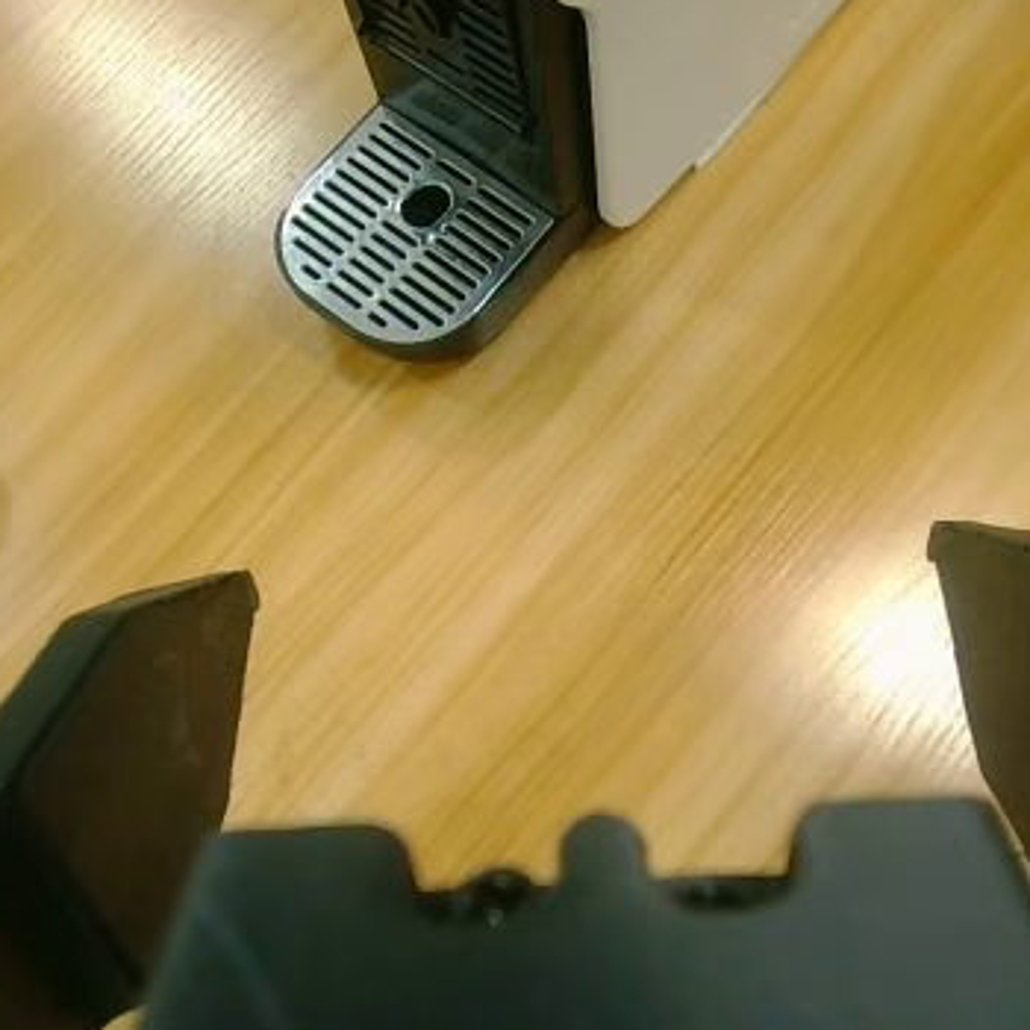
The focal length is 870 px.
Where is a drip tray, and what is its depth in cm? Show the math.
Pixel: (404, 239)
Opposite edges: (346, 328), (461, 157)
Apparent span = √((461 - 346)² + (328 - 157)²) = 206 px
Physical span ≈ 7.6 cm
Depth = focal length · physical span / apparent span = 870 · 7.6 / 206 = 32.1 cm
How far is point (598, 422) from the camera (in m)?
0.312
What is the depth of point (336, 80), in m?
0.351
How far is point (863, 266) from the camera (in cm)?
32.2
